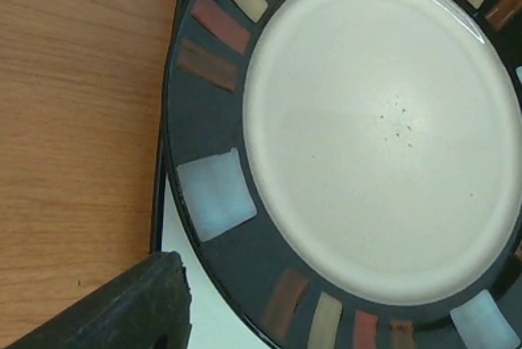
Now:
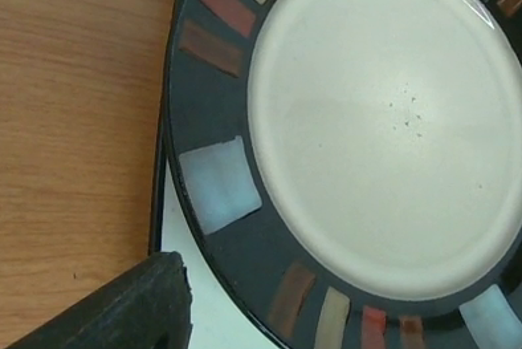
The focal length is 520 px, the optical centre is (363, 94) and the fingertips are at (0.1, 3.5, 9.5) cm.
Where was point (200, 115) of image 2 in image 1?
[198, 129]
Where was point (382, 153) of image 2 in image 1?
[373, 163]
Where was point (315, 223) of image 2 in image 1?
[309, 230]
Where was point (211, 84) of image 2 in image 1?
[207, 99]
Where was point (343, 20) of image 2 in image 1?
[335, 36]
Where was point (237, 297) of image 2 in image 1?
[233, 302]
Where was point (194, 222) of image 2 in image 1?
[191, 230]
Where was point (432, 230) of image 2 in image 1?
[423, 237]
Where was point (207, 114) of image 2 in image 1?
[204, 128]
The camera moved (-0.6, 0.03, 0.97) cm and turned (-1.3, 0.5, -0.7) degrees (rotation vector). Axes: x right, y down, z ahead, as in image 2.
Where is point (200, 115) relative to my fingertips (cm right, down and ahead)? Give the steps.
Match in image 1: (198, 129)
Lens distortion: small
Without the rotation = (198, 129) rotated by (1.3, -0.5, 0.7) degrees = (193, 115)
Disparity in x = 193 - 200 = -7 px, too small to triangulate
Depth by eye ≈ 17.6 cm
Right of the camera = (x - centre x) * depth / focal length = (200 - 363) * 17.6 / 520 = -5.5 cm
Down from the camera = (y - centre y) * depth / focal length = (115 - 94) * 17.6 / 520 = 0.7 cm
From the fingertips = (right, down, depth) - fingertips = (-5.5, 0.7, 17.6) - (0.1, 3.5, 9.5) = (-5.6, -2.8, 8.1) cm
Between the fingers? no
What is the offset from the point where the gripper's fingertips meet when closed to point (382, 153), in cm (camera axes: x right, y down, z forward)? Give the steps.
Match in image 1: (373, 163)
Lens distortion: small
Without the rotation = (373, 163) rotated by (1.3, -0.5, 0.7) degrees = (368, 151)
Disparity in x = 368 - 382 = -14 px
Pixels from centre = 368 - 363 = 5 px
Depth = (focal length * move right - pixels from centre * move ahead) / disparity = (520 * (-0.6) - 5 * 0.97) / (-14) = (-312 - 4.85) / (-14) = -316.85 / (-14) = 22.6 cm
Right of the camera = (x - centre x) * depth / focal length = (382 - 363) * 22.6 / 520 = 0.8 cm
Down from the camera = (y - centre y) * depth / focal length = (153 - 94) * 22.6 / 520 = 2.6 cm
From the fingertips = (right, down, depth) - fingertips = (0.8, 2.6, 22.6) - (0.1, 3.5, 9.5) = (0.7, -0.9, 13.1) cm
Between the fingers? no
